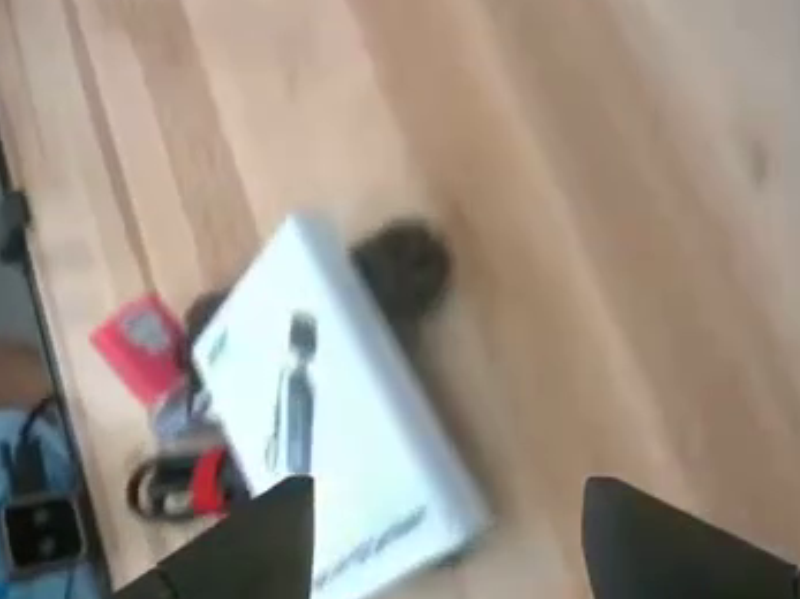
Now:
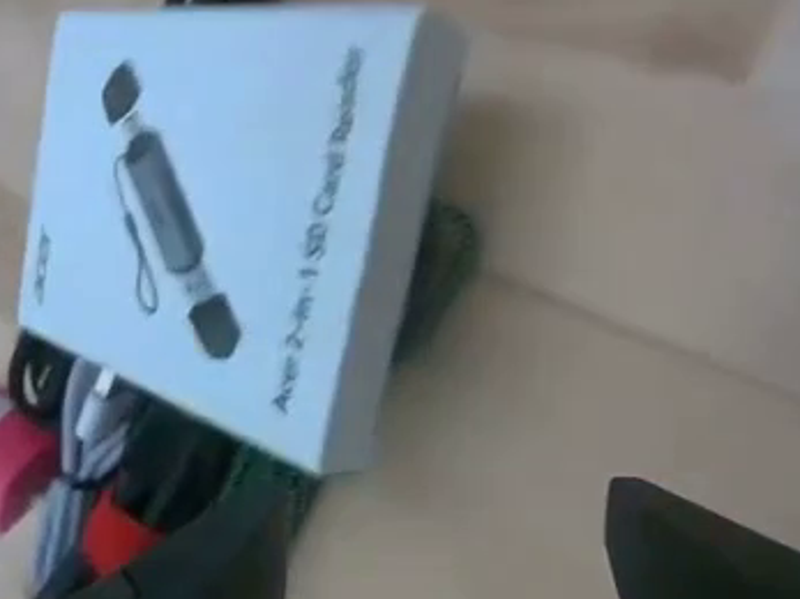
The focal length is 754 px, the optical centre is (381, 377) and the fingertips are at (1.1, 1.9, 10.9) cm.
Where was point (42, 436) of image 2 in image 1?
[184, 374]
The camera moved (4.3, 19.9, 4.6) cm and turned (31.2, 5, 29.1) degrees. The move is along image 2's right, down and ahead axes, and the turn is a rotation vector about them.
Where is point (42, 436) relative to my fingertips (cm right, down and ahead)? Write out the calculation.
In image 1: (184, 374)
Lens distortion: small
Corrected for the turn = (184, 374) rotated by (-31.2, -5, -29.1) degrees = (214, 968)
Parallax in y = 968 - 436 = 532 px
Pixels from centre = 968 - 377 = 591 px
Depth = (focal length * move down - pixels from centre * move ahead) / parallax = (754 * 19.9 - 591 * 4.6) / 532 = (15004.6 - 2718.6) / 532 = 12286 / 532 = 23.1 cm
Right of the camera = (x - centre x) * depth / focal length = (42 - 381) * 23.1 / 754 = -10.4 cm
Down from the camera = (y - centre y) * depth / focal length = (436 - 377) * 23.1 / 754 = 1.8 cm
Offset = (right, down, depth) - fingertips = (-10.4, 1.8, 23.1) - (1.1, 1.9, 10.9) = (-11.5, -0.1, 12.2) cm
If I closed now, would that point be between the fingertips? no
